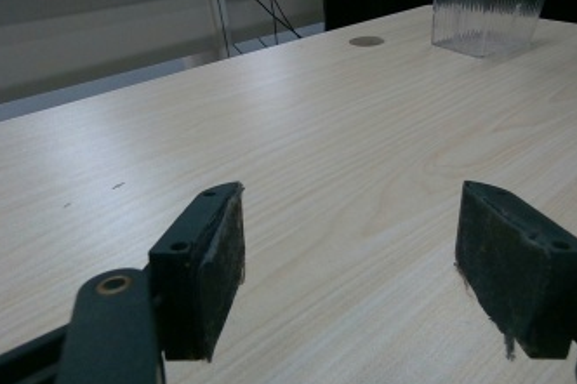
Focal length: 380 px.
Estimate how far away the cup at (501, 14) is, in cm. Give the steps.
Real span ≈ 12.1 cm
Opposite edges: (433, 14), (539, 14)
Span in the image = 539 - 433 = 106 px
Depth = focal length · real span / span in the image = 380 · 12.1 / 106 = 43.4 cm
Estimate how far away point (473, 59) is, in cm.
43.3
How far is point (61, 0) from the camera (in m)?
1.101
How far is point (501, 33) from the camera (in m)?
0.425
